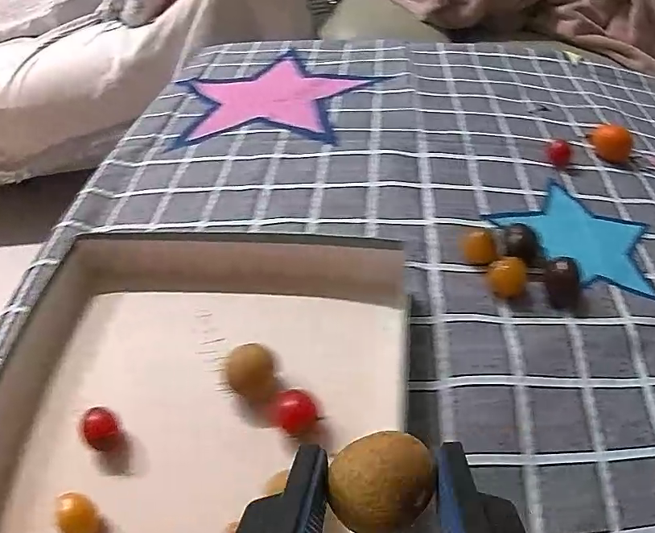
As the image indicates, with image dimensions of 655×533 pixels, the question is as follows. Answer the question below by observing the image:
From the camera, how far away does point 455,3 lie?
2.708 feet

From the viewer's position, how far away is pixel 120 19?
106.7 centimetres

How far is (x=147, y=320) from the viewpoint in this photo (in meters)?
0.278

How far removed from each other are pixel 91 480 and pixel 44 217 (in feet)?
4.334

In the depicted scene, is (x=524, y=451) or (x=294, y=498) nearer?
(x=294, y=498)

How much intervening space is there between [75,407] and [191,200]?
0.595 ft

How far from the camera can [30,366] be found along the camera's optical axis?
0.240 meters

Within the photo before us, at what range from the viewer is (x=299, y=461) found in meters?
0.107

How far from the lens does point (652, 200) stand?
0.346 meters

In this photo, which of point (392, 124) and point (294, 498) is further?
point (392, 124)

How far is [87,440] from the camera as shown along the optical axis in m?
0.206

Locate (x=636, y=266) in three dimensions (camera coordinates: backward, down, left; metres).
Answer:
(-0.294, -0.005, -0.210)

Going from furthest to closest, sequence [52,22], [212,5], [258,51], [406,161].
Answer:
1. [52,22]
2. [212,5]
3. [258,51]
4. [406,161]

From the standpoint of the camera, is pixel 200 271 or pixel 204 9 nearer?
pixel 200 271

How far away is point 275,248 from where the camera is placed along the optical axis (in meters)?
0.280

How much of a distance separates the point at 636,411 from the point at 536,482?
75 millimetres

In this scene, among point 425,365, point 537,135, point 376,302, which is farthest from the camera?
point 537,135

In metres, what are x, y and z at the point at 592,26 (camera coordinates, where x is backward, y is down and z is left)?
(-0.799, -0.494, -0.500)

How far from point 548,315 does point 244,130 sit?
307 mm

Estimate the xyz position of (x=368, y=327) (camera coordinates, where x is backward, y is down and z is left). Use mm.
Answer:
(-266, 33, -22)

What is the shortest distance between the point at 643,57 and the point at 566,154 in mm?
634

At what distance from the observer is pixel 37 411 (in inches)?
9.26

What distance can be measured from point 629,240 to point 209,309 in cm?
29.2
